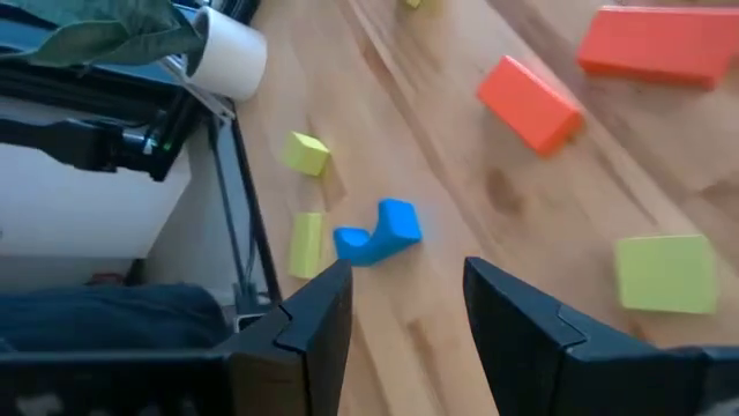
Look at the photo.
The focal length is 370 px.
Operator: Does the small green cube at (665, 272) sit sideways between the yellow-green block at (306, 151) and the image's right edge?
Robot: yes
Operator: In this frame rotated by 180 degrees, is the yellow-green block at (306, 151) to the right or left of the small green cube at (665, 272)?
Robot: right
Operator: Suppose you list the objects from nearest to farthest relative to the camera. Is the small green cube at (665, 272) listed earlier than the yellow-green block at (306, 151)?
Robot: yes
